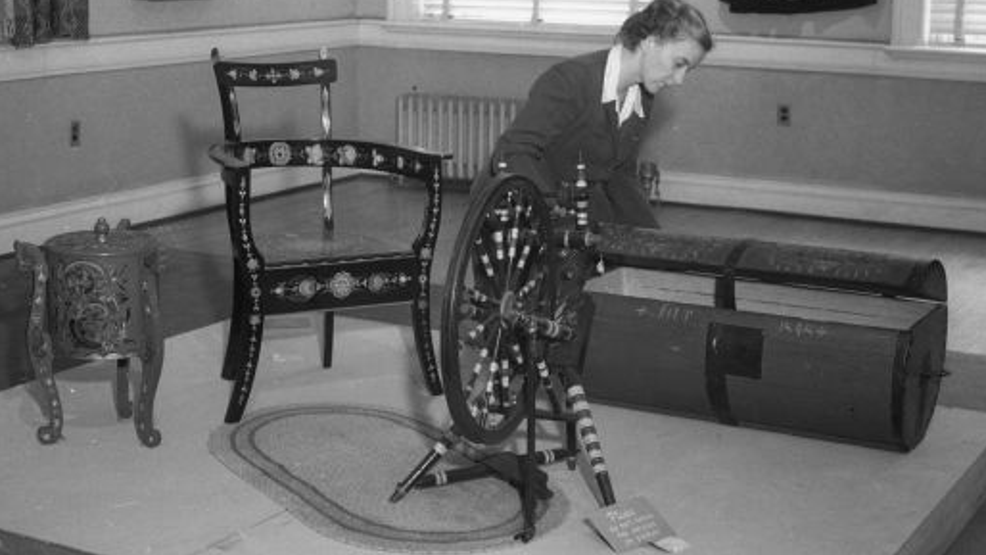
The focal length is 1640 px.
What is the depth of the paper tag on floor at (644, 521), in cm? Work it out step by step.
Edges: (587, 517), (688, 547)
Real size ≈ 21.5 cm
Size in pixels = sqrt((688 - 587)^2 + (547 - 517)^2) = 105 px
Distance = focal length * real size / size in pixels = 1640 * 21.5 / 105 = 335.8 cm
